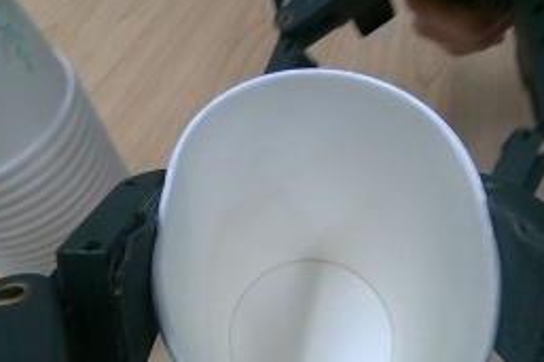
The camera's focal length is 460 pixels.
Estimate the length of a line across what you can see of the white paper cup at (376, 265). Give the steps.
Physical size ~ 6.3 cm
Edge pixels: (155, 265), (498, 265)
Size in pixels = 498 - 155 = 343 px
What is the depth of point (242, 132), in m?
0.100
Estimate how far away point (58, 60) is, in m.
0.157
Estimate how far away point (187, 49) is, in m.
0.322
